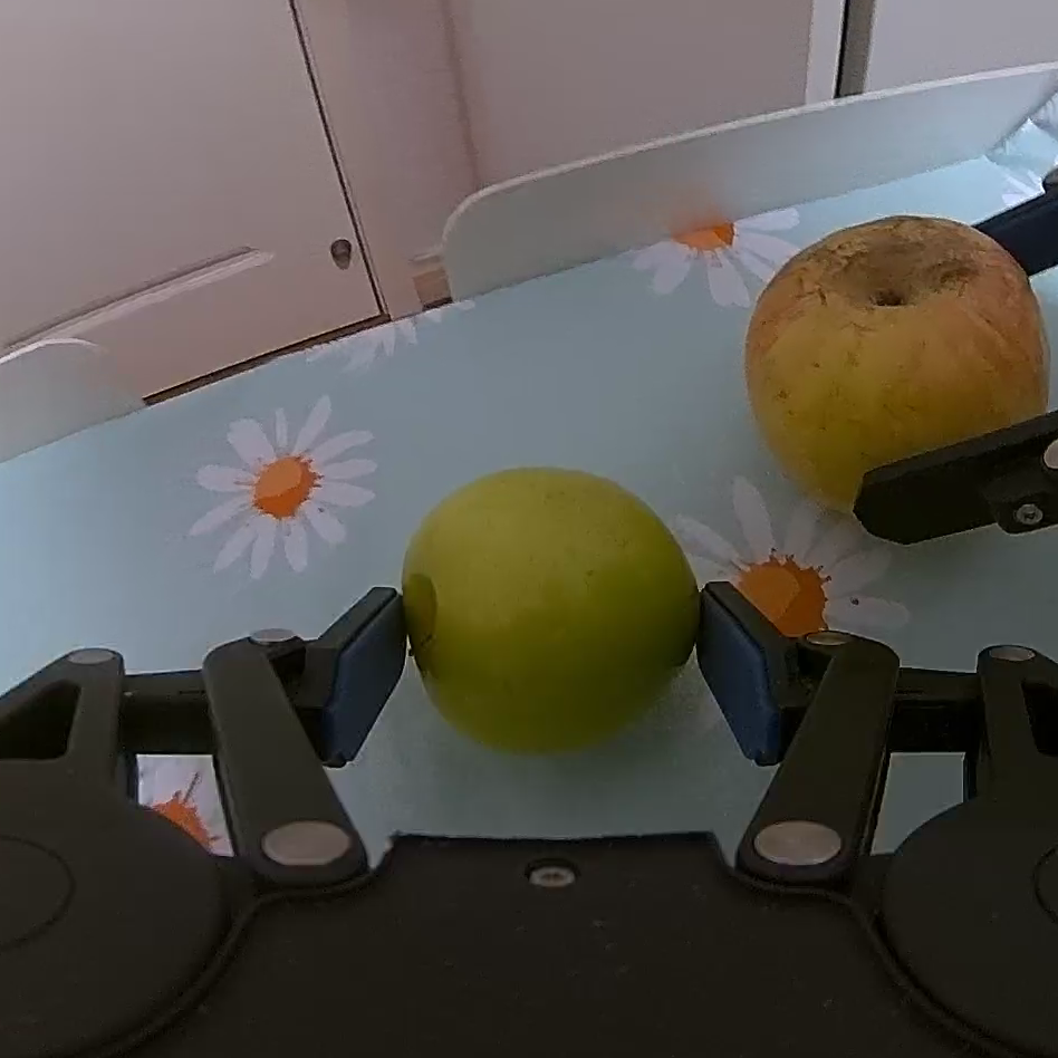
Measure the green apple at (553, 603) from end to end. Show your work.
Physical size: about 5.0 cm
Edges: (415, 661), (681, 550)
Apparent size = sqrt((681 - 415)^2 + (661 - 550)^2) = 288 px
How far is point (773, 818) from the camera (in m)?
0.06
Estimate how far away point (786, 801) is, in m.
0.07
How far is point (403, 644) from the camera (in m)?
0.14
